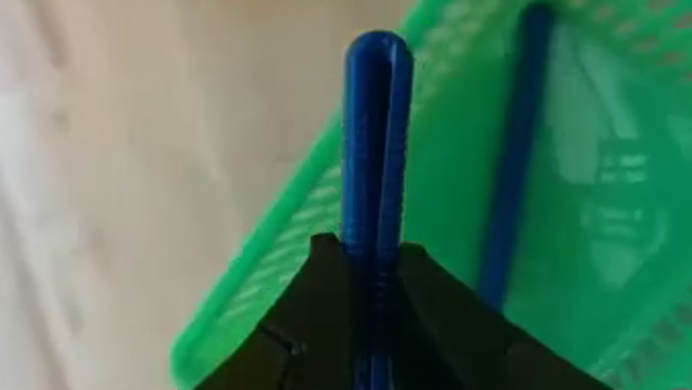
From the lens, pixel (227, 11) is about 22.2 centimeters away.
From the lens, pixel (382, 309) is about 9.3 centimeters away.
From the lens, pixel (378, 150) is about 9.6 centimeters away.
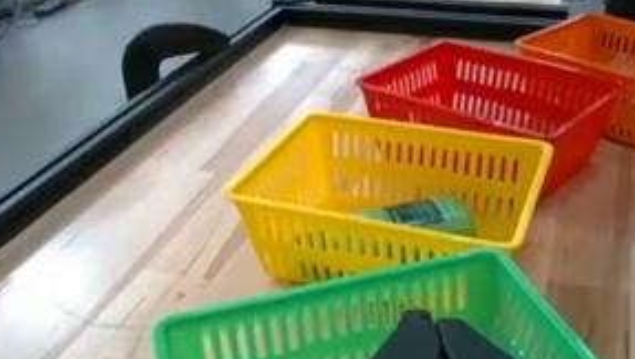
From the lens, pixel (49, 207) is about 54.4 centimeters away.
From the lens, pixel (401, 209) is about 45.9 centimeters away.
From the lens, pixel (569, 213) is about 48.7 centimeters away.
